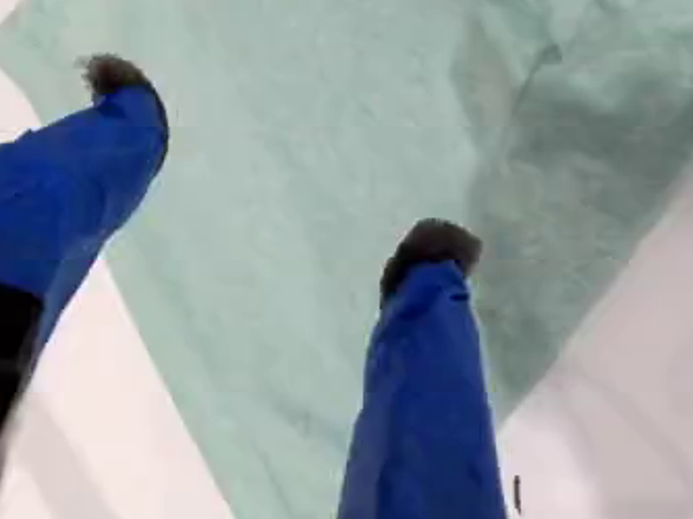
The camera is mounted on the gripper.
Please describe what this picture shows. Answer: Two blue gripper fingers with dark tips are positioned above a piece of pale green fabric lying on a white surface.
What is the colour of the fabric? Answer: Pale green
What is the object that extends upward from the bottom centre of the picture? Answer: A blue gripper finger
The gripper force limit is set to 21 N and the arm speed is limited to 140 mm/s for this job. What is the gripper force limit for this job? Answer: 21 N
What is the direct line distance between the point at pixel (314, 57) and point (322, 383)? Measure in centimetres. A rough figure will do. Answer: 10 cm.
